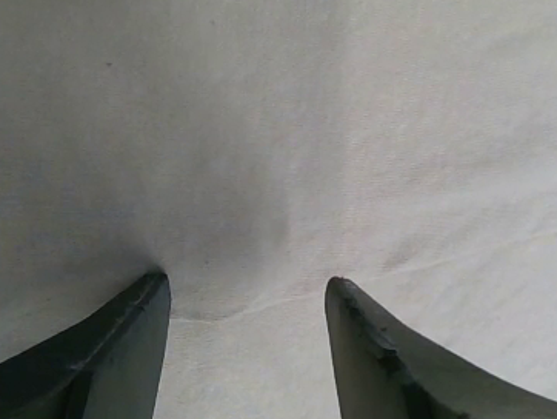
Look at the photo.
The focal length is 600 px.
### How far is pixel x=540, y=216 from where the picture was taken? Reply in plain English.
In camera coordinates, pixel x=540, y=216 has a depth of 0.232 m.

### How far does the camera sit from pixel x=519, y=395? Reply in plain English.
Seen from the camera, pixel x=519, y=395 lies at a depth of 0.080 m.

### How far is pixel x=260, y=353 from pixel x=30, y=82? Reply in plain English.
The distance separating pixel x=260, y=353 and pixel x=30, y=82 is roughly 0.103 m.

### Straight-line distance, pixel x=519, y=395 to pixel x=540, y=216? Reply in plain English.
The straight-line distance between pixel x=519, y=395 and pixel x=540, y=216 is 0.168 m.

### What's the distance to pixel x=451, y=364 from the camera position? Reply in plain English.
The camera sees pixel x=451, y=364 at a depth of 0.092 m.

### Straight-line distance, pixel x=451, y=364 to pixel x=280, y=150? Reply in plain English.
Straight-line distance, pixel x=451, y=364 to pixel x=280, y=150: 0.080 m.

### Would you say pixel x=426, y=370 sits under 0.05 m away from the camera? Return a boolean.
False

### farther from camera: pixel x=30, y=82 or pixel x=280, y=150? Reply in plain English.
Of pixel x=30, y=82 and pixel x=280, y=150, the one farther from the camera is pixel x=280, y=150.

